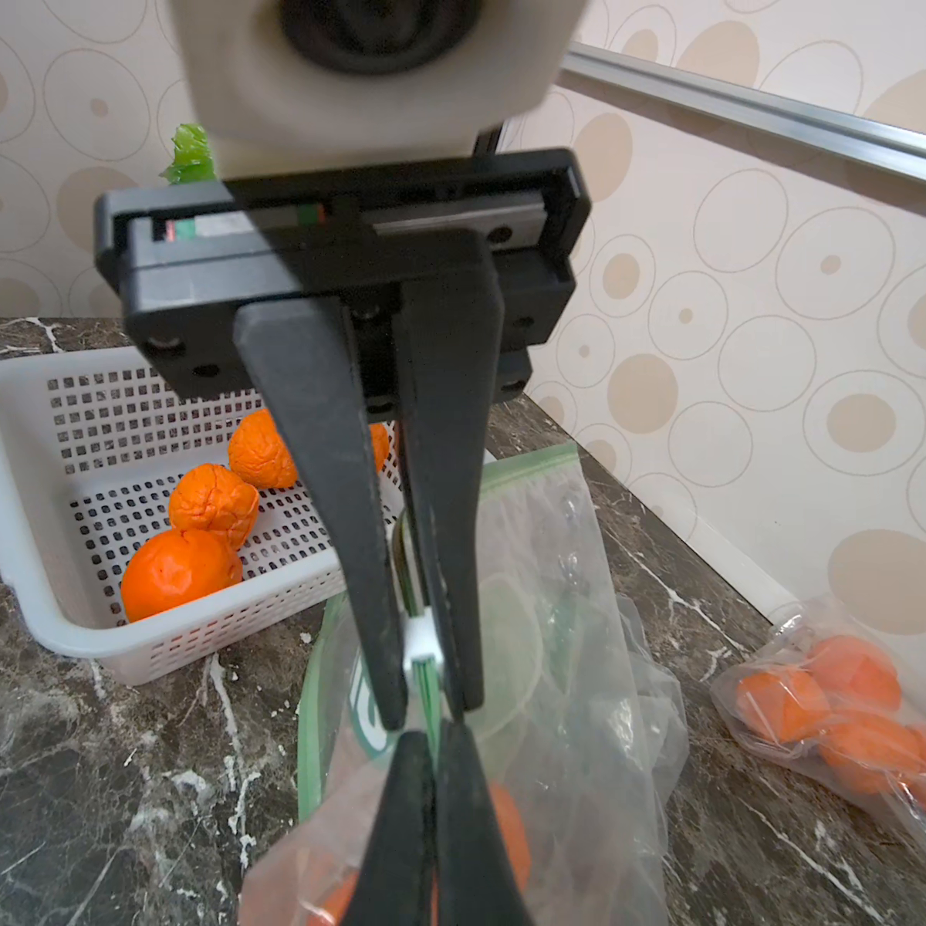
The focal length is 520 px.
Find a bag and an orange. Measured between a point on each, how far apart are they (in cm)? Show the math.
Bag: at (824, 705), depth ≈ 40.3 cm
Orange: at (212, 503), depth ≈ 39.9 cm
Gap in the image plane ≈ 49.7 cm
Depth gap = 40.3 − 39.9 = 0.4 cm
Distance = √(gap in the image plane² + depth gap²) = √(49.7² + 0.4²) = 49.7 cm
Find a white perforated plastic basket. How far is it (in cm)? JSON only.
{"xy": [83, 438], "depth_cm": 43.0}
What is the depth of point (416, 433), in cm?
10.0
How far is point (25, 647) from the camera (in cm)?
34.2
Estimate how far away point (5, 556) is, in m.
0.272
